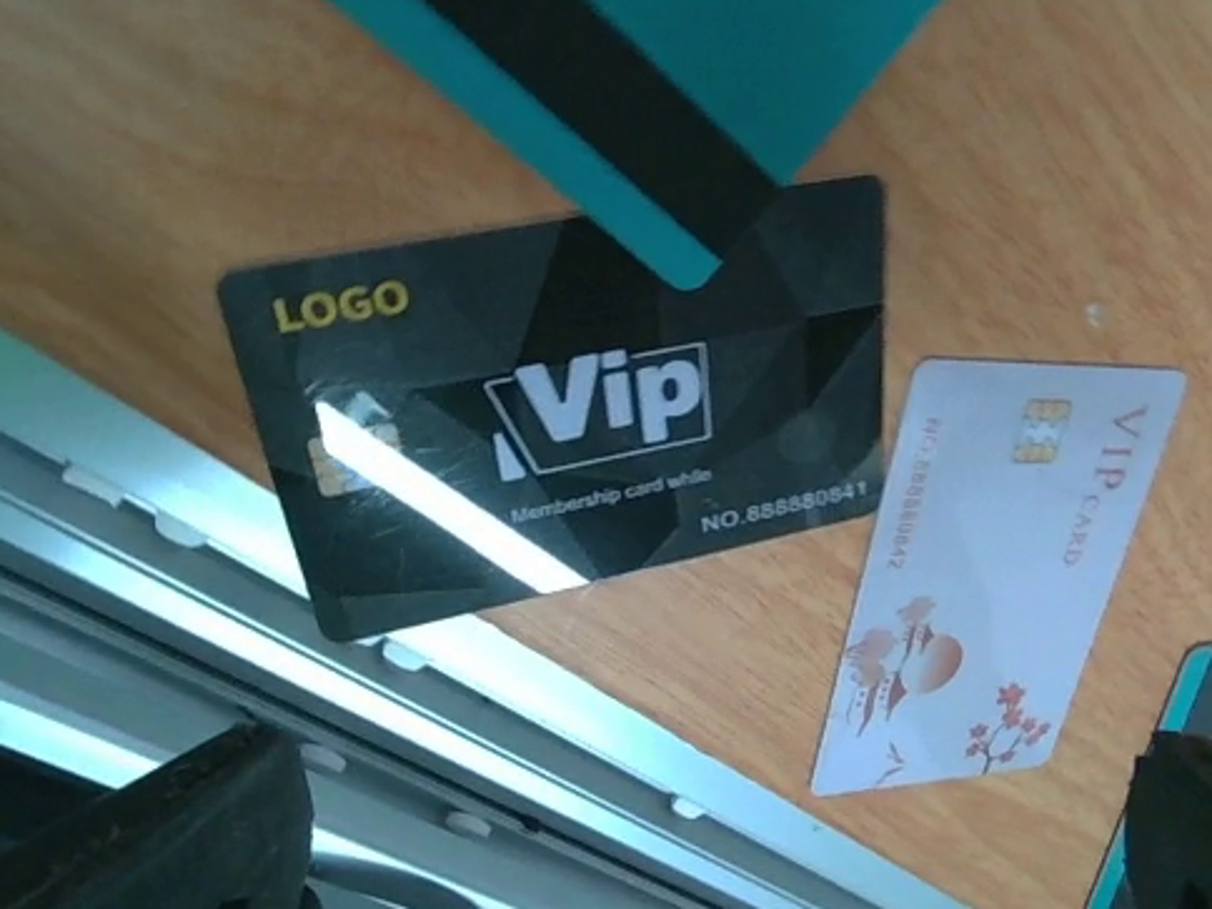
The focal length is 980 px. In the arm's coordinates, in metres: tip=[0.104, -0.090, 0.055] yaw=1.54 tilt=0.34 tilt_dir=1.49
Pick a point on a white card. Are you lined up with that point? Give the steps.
White card: at (1025, 462)
Spot straight below the gripper: (593, 519)
Error right in the image: about 0.072 m
Error up in the image: about -0.002 m
Image right, in the arm's axes = (cos(yaw), sin(yaw)) = (cos(1.54), sin(1.54)) = (0.031, 1.000)
Image up, in the arm's axes = (-sin(yaw), cos(yaw)) = (-1.000, 0.031)
Move = error right * image right + error up * image up = 0.072 * (0.031, 1.000) + (-0.002) * (-1.000, 0.031) = (0.004, 0.072) m
New position = tip + move = (0.104, -0.090) + (0.004, 0.072) = (0.108, -0.018) m
Length of the move = sqrt(0.004^2 + 0.072^2) = 0.072 m
Lined up (within 0.02 m)? 0.072 >= 0.02, so no
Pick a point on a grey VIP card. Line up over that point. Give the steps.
Grey VIP card: at (502, 416)
Spot straight below the gripper: (593, 519)
Error right in the image: about -0.011 m
Error up in the image: about 0.018 m
Image right, in the arm's axes = (cos(yaw), sin(yaw)) = (cos(1.54), sin(1.54)) = (0.031, 1.000)
Image up, in the arm's axes = (-sin(yaw), cos(yaw)) = (-1.000, 0.031)
Move = error right * image right + error up * image up = -0.011 * (0.031, 1.000) + 0.018 * (-1.000, 0.031) = (-0.018, -0.010) m
New position = tip + move = (0.104, -0.090) + (-0.018, -0.010) = (0.086, -0.100) m
Length of the move = sqrt((-0.018)^2 + (-0.010)^2) = 0.021 m
Lined up before the move (within 0.02 m)? 0.021 >= 0.02, so no
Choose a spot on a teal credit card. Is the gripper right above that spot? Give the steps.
Teal credit card: at (662, 21)
Spot straight below the gripper: (593, 519)
Error right in the image: about 0.012 m
Error up in the image: about 0.065 m
Image right, in the arm's axes = (cos(yaw), sin(yaw)) = (cos(1.54), sin(1.54)) = (0.031, 1.000)
Image up, in the arm's axes = (-sin(yaw), cos(yaw)) = (-1.000, 0.031)
Move = error right * image right + error up * image up = 0.012 * (0.031, 1.000) + 0.065 * (-1.000, 0.031) = (-0.065, 0.014) m
New position = tip + move = (0.104, -0.090) + (-0.065, 0.014) = (0.039, -0.076) m
Length of the move = sqrt((-0.065)^2 + 0.014^2) = 0.066 m
Lined up (within 0.02 m)? 0.066 >= 0.02, so no
